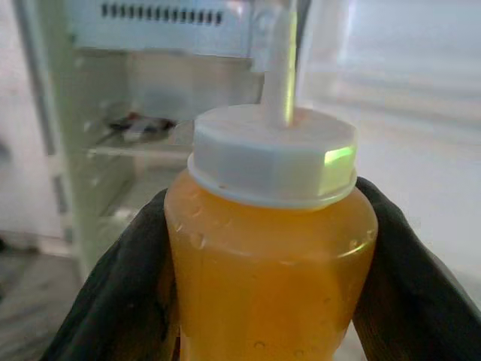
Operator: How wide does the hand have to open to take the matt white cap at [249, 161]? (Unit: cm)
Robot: 1.6cm
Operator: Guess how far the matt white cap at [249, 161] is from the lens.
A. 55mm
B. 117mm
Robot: A
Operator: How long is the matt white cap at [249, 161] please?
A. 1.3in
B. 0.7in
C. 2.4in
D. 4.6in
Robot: A
